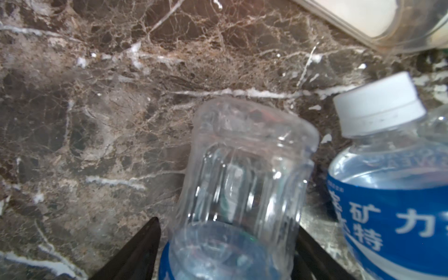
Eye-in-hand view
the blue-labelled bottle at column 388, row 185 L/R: right
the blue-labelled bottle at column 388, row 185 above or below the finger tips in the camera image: above
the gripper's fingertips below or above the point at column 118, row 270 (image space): above
